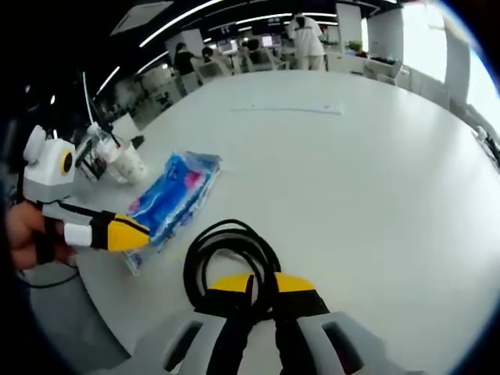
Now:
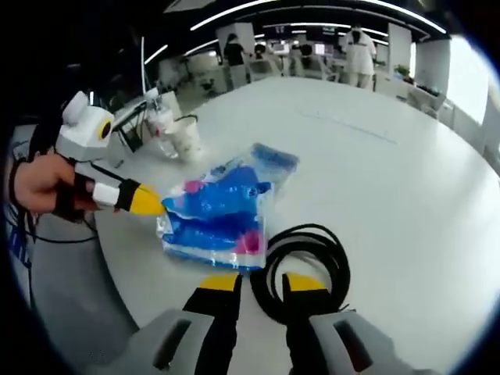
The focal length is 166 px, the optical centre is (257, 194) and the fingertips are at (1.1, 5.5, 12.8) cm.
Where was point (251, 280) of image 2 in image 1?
[186, 290]
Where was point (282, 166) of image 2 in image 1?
[206, 168]
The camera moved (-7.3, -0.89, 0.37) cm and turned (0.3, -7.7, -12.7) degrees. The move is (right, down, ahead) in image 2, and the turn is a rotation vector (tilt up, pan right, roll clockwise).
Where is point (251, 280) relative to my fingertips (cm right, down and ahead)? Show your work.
In image 1: (186, 290)
Lens distortion: too large to triangulate
Depth ≈ 15.8 cm
Right of the camera ≈ -0.7 cm
Down from the camera ≈ 9.1 cm
From the fingertips = (right, down, depth) − fingertips = (-0.7, 9.1, 15.8) − (1.1, 5.5, 12.8) = (-1.8, 3.6, 3.0) cm
Between the fingers? no
